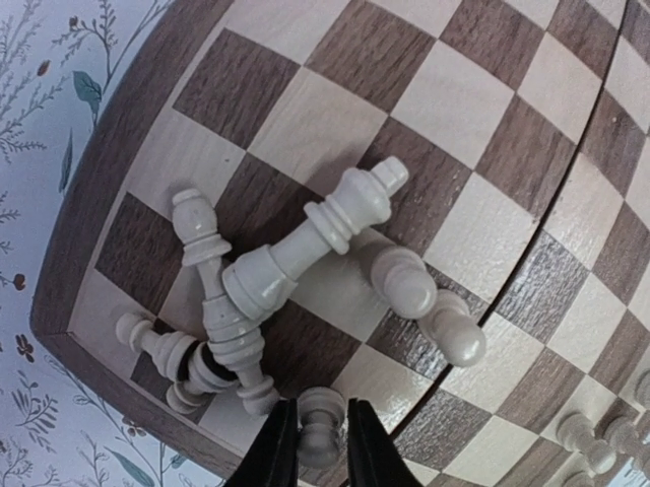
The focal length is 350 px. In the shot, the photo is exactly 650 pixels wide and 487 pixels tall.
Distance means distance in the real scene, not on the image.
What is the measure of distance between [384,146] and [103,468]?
8.80 inches

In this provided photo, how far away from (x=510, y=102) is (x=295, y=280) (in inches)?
3.33

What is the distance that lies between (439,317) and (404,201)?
3.4cm

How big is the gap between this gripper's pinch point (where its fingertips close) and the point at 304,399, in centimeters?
0.8

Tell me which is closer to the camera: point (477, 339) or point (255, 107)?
point (477, 339)

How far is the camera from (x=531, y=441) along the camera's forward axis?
0.104m

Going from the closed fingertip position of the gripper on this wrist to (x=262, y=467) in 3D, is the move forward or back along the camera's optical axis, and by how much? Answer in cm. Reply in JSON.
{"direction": "back", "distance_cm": 3.3}

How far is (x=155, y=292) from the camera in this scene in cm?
10.3

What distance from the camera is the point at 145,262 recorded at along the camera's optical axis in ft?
0.336

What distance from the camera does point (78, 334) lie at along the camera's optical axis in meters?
0.107

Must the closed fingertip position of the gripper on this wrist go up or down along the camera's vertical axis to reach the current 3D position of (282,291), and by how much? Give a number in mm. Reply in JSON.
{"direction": "up", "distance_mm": 38}

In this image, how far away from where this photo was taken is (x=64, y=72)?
0.396 ft

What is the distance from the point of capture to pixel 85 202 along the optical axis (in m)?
0.101

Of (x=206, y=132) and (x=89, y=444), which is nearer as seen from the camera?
(x=206, y=132)

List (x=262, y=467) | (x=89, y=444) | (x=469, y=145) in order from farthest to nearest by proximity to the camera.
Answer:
(x=89, y=444)
(x=469, y=145)
(x=262, y=467)

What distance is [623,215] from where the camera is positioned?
9.3 centimetres

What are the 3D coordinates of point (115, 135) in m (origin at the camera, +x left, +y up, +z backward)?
(0.069, 0.035, -0.098)

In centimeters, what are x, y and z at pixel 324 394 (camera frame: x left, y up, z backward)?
(-0.1, -4.8, -9.9)

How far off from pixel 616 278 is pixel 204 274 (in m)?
0.142

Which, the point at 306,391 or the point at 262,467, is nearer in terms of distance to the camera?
the point at 262,467

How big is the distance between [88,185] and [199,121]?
0.047 meters

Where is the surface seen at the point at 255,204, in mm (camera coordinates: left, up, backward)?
(19, 10, -99)

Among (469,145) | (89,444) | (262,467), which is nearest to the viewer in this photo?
(262,467)

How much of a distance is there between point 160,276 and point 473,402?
11.3 cm

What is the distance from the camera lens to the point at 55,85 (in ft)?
0.398

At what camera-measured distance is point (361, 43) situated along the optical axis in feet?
0.302

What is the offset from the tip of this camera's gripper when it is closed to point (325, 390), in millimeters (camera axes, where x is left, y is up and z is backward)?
(-1, 4, -8)
